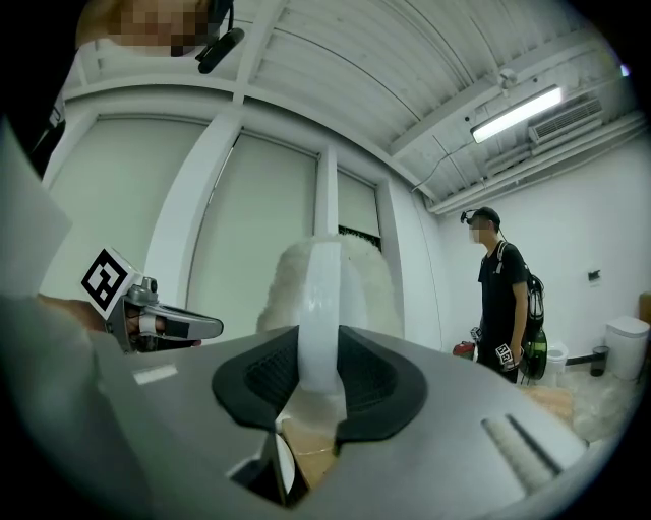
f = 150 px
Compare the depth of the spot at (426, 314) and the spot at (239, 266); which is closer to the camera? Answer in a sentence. Of the spot at (426, 314) and the spot at (239, 266), the lower depth value goes to the spot at (239, 266).
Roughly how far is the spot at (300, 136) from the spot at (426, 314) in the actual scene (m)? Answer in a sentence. Going straight from the spot at (300, 136) to the spot at (426, 314) covers 2.31 m.
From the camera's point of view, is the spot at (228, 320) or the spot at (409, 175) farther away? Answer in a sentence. When the spot at (409, 175) and the spot at (228, 320) are compared by camera distance, the farther is the spot at (409, 175).
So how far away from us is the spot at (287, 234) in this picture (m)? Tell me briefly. The spot at (287, 234) is at a depth of 1.13 m.
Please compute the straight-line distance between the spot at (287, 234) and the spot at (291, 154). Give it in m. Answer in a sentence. The direct distance between the spot at (287, 234) and the spot at (291, 154) works out to 0.83 m.
